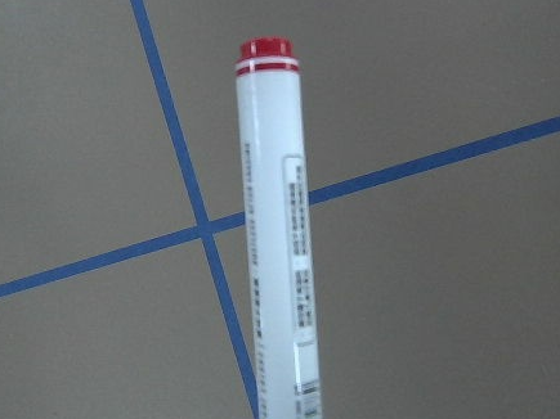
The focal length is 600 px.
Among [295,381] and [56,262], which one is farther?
[56,262]

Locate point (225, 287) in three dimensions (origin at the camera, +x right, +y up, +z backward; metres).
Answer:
(-0.043, -0.061, -0.471)

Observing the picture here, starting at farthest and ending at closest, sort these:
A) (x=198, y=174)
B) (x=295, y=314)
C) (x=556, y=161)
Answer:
1. (x=198, y=174)
2. (x=556, y=161)
3. (x=295, y=314)

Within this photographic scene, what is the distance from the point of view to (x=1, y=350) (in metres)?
0.510

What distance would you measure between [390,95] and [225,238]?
0.165 m

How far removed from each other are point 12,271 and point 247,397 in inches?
8.91

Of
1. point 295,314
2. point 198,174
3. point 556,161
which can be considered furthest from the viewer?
point 198,174

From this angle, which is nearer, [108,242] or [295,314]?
[295,314]

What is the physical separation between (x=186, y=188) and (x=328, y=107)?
128 mm

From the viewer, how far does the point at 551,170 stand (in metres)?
0.424

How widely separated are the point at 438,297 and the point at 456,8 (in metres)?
0.208

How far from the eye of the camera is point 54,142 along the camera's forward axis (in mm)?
487

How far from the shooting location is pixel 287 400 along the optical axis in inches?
5.20

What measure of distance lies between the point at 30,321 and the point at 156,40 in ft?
0.854

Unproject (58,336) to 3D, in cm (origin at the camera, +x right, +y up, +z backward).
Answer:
(-18.7, -10.7, -50.0)

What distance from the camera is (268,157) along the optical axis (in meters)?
0.130

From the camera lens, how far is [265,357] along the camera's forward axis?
134 mm

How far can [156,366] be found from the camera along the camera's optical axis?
48.7 centimetres

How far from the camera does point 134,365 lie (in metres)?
0.490

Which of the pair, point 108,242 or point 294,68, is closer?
point 294,68

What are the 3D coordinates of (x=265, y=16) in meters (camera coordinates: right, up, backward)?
(-0.011, 0.147, -0.449)

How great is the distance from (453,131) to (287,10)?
152mm

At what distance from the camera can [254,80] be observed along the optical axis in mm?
129
